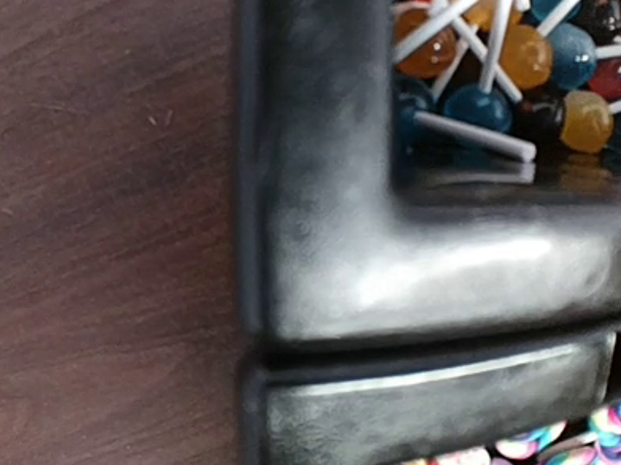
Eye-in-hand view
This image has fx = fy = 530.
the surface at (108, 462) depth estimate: 189mm
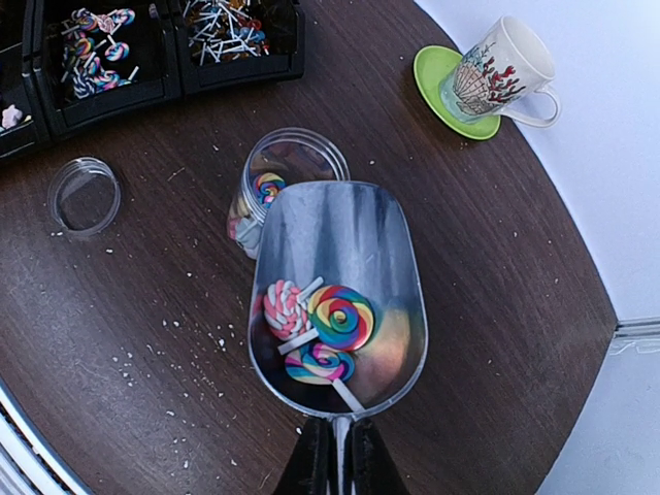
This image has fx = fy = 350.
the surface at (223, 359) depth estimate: 268mm
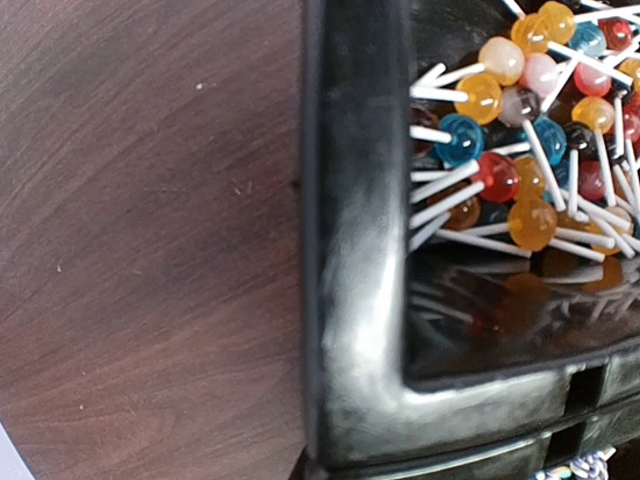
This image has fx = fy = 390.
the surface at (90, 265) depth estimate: 190mm
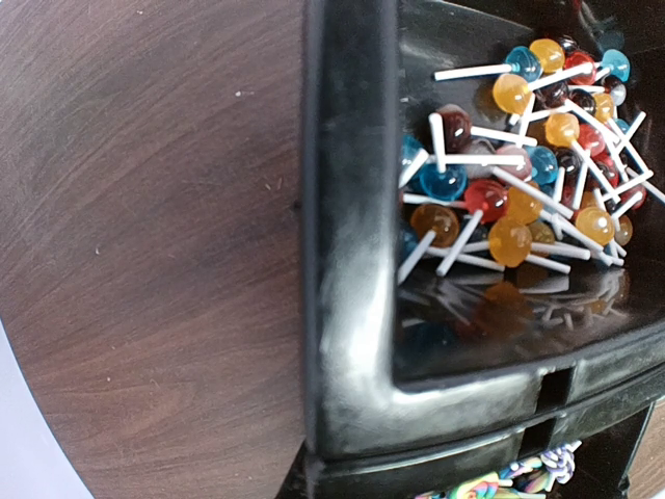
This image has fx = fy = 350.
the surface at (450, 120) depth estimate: 102mm
